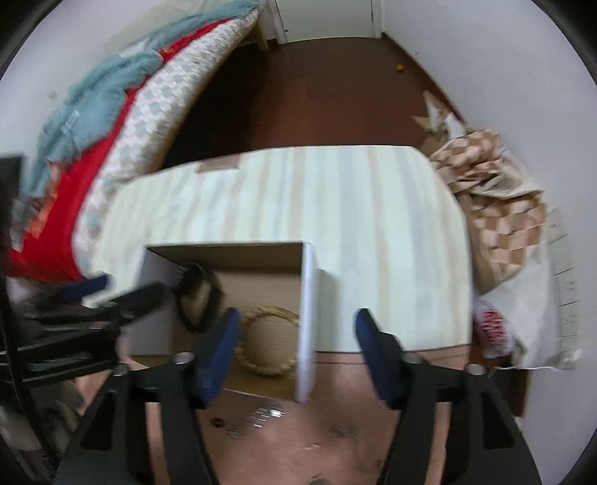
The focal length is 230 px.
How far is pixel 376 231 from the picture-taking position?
9.14 inches

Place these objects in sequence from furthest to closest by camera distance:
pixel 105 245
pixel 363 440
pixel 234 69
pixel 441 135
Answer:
pixel 234 69 → pixel 441 135 → pixel 105 245 → pixel 363 440

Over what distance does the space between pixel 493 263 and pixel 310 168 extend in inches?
18.51

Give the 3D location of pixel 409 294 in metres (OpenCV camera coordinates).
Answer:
(0.110, 0.040, 0.205)

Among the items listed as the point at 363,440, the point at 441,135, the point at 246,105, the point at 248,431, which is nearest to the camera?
the point at 363,440

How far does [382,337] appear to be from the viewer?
0.287ft

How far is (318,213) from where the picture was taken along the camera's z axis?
0.252m

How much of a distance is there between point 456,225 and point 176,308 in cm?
34.3

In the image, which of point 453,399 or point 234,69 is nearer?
point 453,399

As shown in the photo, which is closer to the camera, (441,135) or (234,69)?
(441,135)

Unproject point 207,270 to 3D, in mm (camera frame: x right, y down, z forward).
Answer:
(-98, 19, 238)

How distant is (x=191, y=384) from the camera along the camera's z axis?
0.064 meters

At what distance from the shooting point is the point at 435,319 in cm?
19.1

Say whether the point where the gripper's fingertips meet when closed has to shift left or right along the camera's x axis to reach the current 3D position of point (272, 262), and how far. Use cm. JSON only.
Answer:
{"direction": "left", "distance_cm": 2.4}

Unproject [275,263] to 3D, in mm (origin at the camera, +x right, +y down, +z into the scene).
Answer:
(-21, 10, 216)

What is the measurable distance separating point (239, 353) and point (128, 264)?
0.226m

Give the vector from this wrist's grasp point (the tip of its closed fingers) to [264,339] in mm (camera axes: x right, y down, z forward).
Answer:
(-34, 49, 86)

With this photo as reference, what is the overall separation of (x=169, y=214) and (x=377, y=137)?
33.87 inches

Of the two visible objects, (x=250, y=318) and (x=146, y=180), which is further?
(x=146, y=180)

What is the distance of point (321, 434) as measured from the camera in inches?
6.78

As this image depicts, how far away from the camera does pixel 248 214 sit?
268mm

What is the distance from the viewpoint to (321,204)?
255 millimetres

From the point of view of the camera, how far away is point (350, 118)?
0.891m

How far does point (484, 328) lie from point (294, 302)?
524 mm

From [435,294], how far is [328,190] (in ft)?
0.544

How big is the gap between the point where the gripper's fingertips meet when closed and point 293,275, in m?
0.102

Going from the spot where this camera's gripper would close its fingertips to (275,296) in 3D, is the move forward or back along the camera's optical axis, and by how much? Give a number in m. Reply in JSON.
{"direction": "forward", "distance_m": 0.098}
